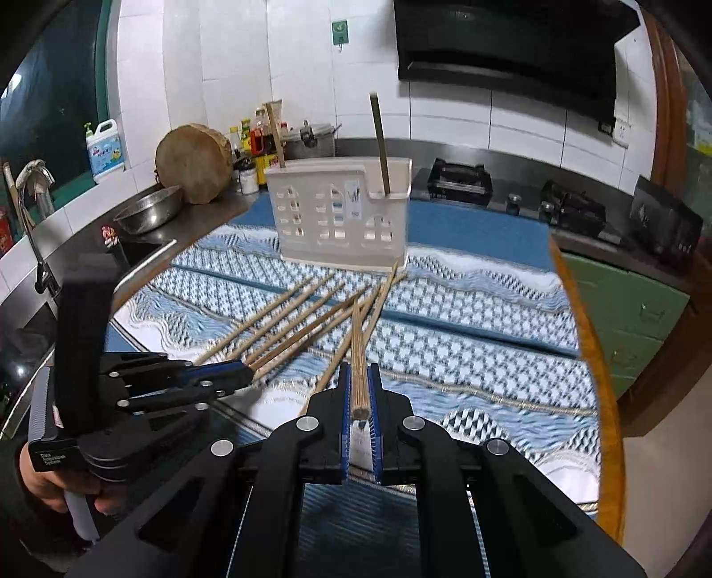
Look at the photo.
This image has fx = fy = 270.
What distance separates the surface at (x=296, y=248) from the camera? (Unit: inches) 15.3 in
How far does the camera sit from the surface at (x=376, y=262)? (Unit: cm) 37.0 cm
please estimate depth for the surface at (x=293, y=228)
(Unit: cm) 37.0 cm
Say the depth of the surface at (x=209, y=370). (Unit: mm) 181 mm
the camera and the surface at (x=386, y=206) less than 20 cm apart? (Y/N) N
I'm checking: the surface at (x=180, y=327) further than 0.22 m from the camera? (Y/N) Y
